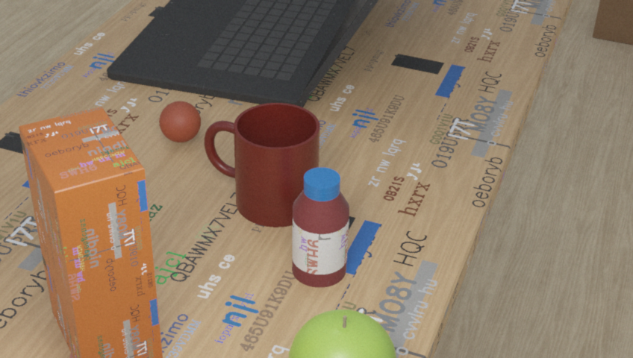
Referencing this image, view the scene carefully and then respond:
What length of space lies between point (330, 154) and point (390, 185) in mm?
79

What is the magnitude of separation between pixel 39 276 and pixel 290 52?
44.2 centimetres

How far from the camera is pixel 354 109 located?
108.1 cm

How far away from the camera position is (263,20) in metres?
1.222

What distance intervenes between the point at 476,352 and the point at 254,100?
0.808 meters

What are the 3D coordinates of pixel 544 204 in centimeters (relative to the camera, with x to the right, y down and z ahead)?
(47.7, 5.4, 205.2)

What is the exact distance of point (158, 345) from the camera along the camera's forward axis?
0.760m

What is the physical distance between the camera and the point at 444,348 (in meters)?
1.705

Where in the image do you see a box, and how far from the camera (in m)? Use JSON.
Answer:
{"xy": [94, 235], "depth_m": 0.673}

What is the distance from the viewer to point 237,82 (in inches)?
43.25

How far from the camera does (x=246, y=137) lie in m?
0.922

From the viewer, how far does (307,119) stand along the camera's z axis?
0.913 metres

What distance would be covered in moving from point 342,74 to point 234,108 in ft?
0.479

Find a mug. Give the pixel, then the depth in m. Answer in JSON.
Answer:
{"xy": [268, 167], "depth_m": 0.869}

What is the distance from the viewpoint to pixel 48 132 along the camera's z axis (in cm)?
69.6

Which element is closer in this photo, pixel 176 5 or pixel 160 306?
pixel 160 306

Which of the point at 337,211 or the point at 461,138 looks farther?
the point at 461,138

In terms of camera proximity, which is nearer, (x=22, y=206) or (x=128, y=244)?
(x=128, y=244)

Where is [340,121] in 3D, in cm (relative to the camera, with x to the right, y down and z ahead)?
(2.6, -6.3, 106.0)
